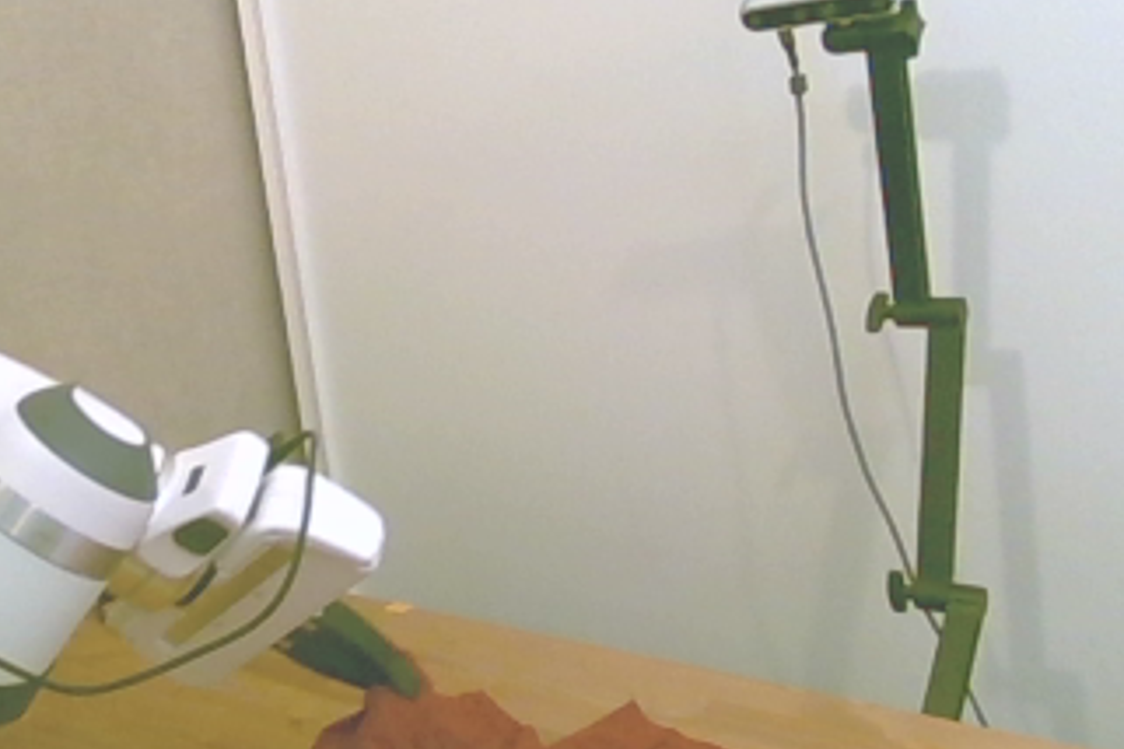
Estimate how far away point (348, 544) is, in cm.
76.3
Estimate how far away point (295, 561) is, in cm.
78.3
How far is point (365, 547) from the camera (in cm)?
76.8
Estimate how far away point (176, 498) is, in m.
0.776
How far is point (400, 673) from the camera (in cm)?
86.1
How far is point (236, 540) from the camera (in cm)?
76.6
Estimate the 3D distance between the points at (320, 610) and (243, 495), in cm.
11.2
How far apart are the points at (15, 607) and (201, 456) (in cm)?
16.4
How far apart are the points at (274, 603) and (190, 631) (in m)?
0.070
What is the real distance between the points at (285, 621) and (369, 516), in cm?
9.2
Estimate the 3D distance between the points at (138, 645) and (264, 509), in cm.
17.0
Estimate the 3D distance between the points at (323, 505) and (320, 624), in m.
0.099
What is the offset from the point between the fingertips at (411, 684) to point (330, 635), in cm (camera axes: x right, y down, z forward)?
-4.9, -3.7, -3.9
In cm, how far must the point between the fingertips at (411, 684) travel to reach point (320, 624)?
8.4
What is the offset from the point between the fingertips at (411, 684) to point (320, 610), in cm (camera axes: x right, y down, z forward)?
-5.5, -5.4, -5.0
